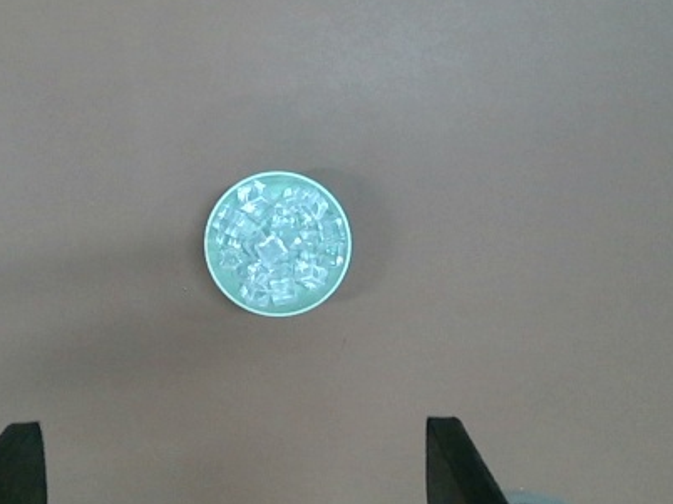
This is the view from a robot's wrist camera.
Straight-line distance, the bowl at column 216, row 268 to the ice at column 275, row 243?
(a) 2 inches
(b) 4 inches
Answer: (a)
Camera-to-point at column 640, row 161 range?
(a) 26 inches
(b) 14 inches
Answer: (a)
What distance is the point at column 575, row 330 from the camera at?
(a) 14 inches
(b) 50 inches
(c) 94 inches
(d) 27 inches
Answer: (d)
Depth of the bowl at column 216, row 268 from the viewer?
(a) 24 inches
(b) 38 inches
(c) 15 inches
Answer: (a)
What's the z-distance of the ice at column 275, row 243 from the camera?
(a) 12 inches
(b) 24 inches
Answer: (b)
